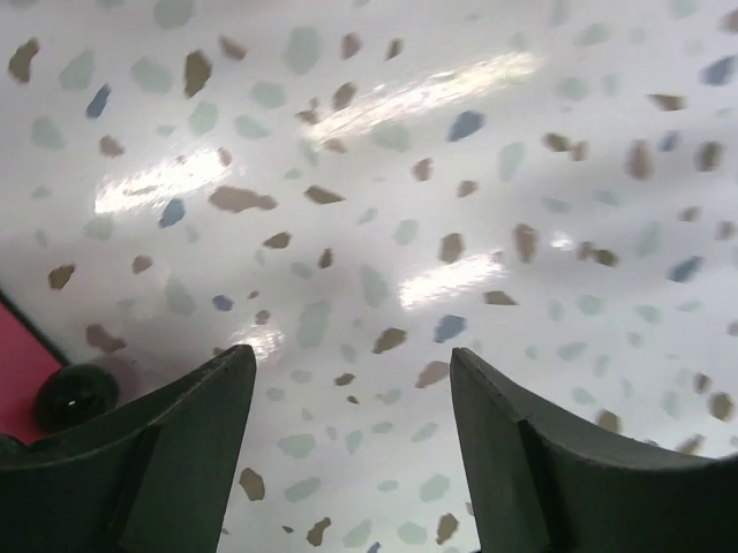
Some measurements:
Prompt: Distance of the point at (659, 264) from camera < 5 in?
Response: No.

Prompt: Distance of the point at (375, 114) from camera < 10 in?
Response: Yes.

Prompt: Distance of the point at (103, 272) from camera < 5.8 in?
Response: No.

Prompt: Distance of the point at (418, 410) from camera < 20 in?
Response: Yes.

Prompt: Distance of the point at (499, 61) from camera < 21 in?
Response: Yes.

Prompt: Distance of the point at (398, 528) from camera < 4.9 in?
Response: No.

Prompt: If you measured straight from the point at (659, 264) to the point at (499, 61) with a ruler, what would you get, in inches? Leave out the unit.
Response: 5.4

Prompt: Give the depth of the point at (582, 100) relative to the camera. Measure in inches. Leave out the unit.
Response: 8.8

